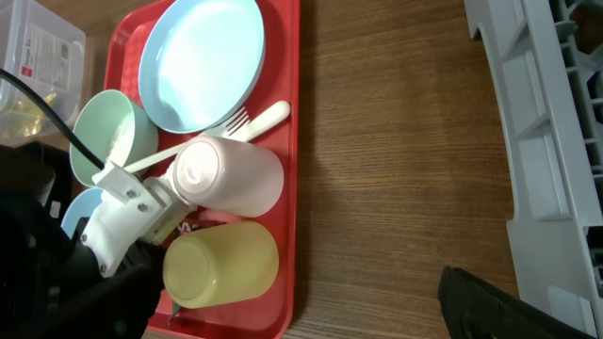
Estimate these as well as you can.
L/R of the plate seen at (202, 61) w.r.t. gripper = left
the red tray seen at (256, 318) side relative to gripper (left/right) = left
camera-to-red tray distance = 0.29 m
Cam-frame TCP up/down to face the plate seen at (202, 61) = up
the plate seen at (202, 61) depth = 0.38 m
